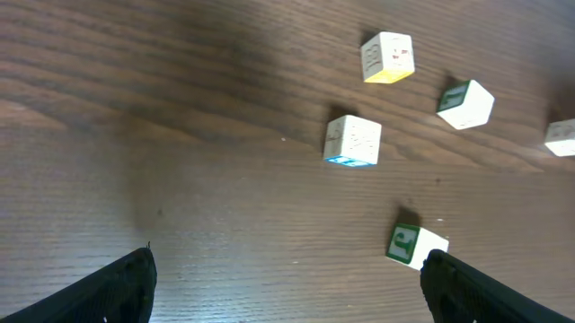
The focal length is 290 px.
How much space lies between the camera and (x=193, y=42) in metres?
0.200

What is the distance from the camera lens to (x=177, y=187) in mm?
188

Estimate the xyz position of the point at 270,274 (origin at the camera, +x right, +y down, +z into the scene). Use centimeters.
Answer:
(-1.3, 7.9, 20.5)

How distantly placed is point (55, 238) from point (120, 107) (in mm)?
84

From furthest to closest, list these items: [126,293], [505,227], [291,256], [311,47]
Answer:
[505,227]
[311,47]
[291,256]
[126,293]

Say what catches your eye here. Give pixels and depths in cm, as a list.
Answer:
- yellow-faced block [388,56]: 22.3 cm
- teal-marked block [352,141]: 20.3 cm

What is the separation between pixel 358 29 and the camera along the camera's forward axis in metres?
0.251

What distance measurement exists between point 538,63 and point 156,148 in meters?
0.425

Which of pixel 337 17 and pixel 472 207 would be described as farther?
pixel 472 207

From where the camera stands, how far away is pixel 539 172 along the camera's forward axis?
12.75 inches

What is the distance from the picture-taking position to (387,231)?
0.798 feet

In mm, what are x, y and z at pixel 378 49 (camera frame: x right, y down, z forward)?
(69, -88, 226)

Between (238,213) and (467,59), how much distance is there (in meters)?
0.278

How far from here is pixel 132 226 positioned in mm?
177

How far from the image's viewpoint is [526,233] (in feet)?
1.006

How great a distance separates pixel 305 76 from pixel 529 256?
0.994 feet

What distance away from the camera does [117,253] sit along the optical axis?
0.173 m

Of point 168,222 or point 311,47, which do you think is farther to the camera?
point 311,47
